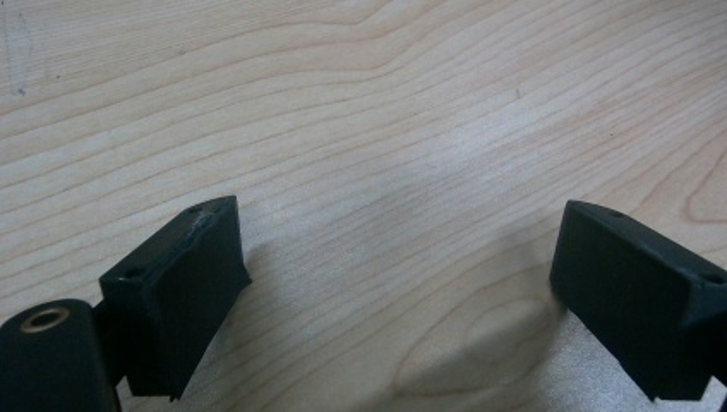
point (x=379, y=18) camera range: 147 millimeters.
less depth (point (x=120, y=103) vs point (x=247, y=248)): Point (x=247, y=248).
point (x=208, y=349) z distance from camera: 93 millimeters.
